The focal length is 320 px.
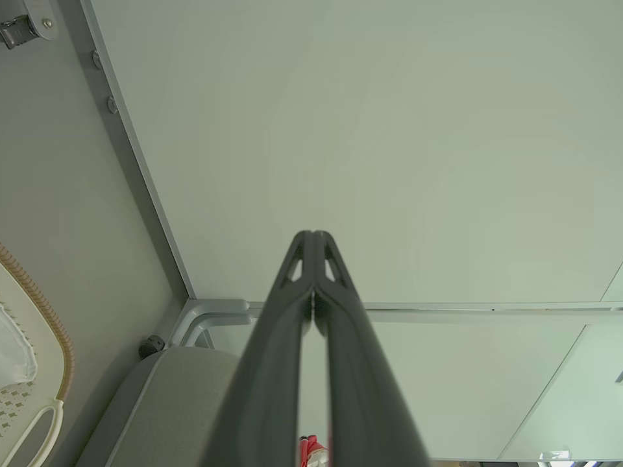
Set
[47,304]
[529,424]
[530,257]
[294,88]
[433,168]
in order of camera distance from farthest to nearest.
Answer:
[529,424] > [530,257] > [433,168] > [294,88] > [47,304]

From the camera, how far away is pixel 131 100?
619 mm

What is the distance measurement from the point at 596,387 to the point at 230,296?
1.27 m

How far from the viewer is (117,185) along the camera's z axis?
0.72m

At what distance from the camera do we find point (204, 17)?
52.7cm

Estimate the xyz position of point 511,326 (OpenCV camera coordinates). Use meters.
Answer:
(0.580, 0.269, 0.921)

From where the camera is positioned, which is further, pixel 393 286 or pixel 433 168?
pixel 393 286

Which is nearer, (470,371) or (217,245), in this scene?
(217,245)

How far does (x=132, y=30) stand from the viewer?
21.42 inches

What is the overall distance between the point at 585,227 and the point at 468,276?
273 mm

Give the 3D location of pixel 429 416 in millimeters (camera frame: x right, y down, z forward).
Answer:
(465, 717, 1251)

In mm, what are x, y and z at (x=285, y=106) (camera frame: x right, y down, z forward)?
(-48, -249, 610)

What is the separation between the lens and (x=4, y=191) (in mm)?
462

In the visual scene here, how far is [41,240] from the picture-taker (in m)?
0.53

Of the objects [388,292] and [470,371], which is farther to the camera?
[470,371]

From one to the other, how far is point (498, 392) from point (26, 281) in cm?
135.5

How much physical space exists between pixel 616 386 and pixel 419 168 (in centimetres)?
111.9

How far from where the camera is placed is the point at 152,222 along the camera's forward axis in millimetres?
857

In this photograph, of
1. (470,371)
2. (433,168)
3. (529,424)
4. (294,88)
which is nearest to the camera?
(294,88)

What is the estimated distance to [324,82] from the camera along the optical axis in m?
0.58

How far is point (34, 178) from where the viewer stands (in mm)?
514

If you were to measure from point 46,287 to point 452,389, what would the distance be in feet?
4.02

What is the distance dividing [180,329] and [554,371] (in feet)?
3.89
